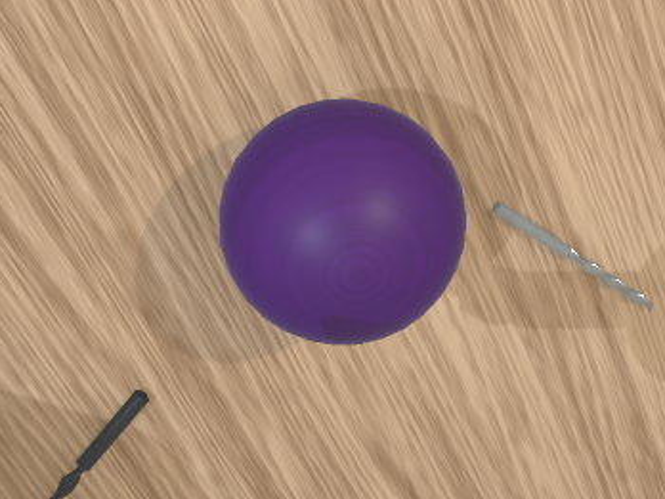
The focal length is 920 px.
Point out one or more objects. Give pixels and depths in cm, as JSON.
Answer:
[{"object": "ball", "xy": [343, 222], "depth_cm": 22.3}]

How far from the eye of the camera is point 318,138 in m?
0.230

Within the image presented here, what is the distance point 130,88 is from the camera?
0.268 meters

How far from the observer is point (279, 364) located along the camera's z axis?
313 mm

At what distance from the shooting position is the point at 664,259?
1.029 ft

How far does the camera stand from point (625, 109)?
290 millimetres

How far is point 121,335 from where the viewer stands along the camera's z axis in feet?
0.987

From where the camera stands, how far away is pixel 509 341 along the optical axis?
12.59 inches

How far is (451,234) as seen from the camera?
23.8 cm
